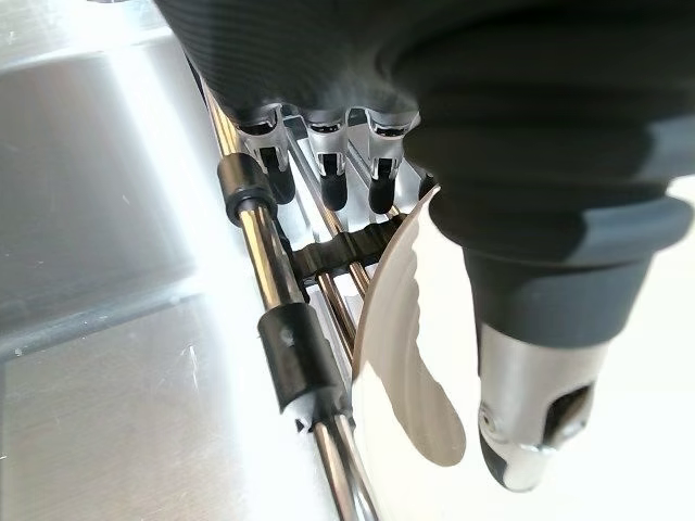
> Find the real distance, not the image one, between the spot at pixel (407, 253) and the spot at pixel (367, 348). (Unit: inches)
1.6 inches.
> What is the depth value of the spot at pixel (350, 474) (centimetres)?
9.8 centimetres.
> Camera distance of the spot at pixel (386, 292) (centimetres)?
12.5 centimetres.
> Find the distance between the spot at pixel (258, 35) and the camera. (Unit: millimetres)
66 millimetres.
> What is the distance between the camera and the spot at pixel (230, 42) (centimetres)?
7.0 centimetres.
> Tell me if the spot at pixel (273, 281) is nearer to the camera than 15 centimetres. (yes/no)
Yes.
